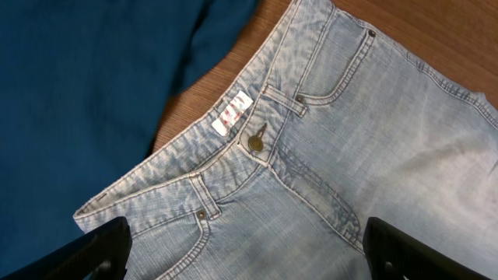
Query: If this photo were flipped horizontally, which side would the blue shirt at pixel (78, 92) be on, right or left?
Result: right
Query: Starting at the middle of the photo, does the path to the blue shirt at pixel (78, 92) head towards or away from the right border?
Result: away from
